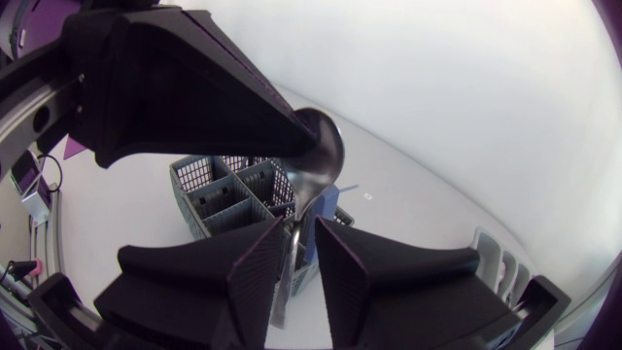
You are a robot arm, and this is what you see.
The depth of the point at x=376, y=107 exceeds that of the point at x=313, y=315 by 41.1 centimeters.
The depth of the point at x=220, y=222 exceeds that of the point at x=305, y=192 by 15.1 centimeters.
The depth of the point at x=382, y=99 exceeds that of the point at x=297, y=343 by 42.3 centimeters.
